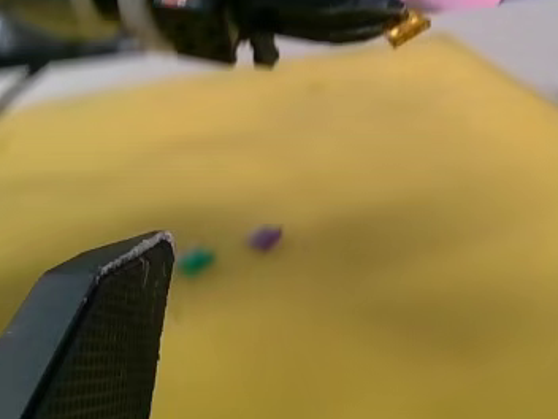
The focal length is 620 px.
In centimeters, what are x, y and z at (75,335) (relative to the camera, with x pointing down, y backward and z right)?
(1.3, -6.8, -2.1)

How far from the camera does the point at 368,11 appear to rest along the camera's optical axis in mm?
285

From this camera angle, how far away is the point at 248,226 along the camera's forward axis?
388mm

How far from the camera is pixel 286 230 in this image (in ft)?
1.251

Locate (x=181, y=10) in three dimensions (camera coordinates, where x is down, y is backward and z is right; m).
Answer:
(-0.094, -0.297, -0.046)

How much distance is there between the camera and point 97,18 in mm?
325

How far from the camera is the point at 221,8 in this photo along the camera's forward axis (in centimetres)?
29.5

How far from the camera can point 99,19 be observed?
1.069 feet

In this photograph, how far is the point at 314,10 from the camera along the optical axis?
0.286 m

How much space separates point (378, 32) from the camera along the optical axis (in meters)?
0.294

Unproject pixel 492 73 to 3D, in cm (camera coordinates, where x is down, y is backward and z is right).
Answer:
(-12.7, -57.0, 20.1)

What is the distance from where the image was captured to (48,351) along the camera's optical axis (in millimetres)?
65
